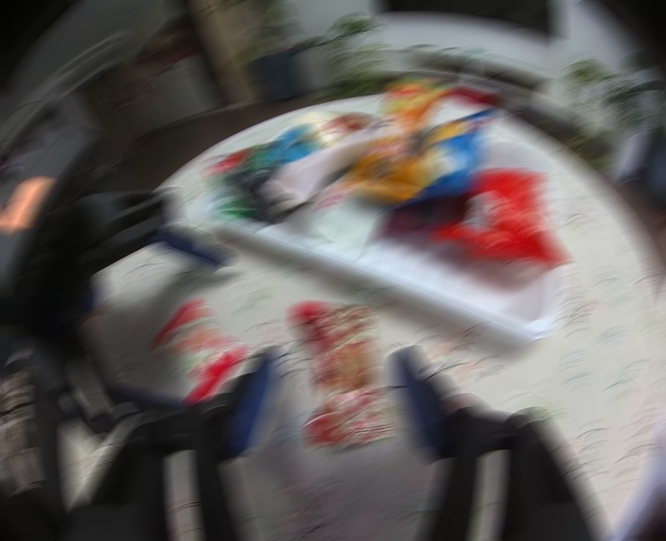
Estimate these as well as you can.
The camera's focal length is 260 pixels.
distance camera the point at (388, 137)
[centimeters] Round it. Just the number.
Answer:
13
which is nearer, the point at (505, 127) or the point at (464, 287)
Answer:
point at (464, 287)
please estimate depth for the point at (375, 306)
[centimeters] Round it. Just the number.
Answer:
15
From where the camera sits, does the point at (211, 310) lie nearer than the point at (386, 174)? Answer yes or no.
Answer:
no
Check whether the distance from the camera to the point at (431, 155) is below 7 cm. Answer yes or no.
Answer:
no
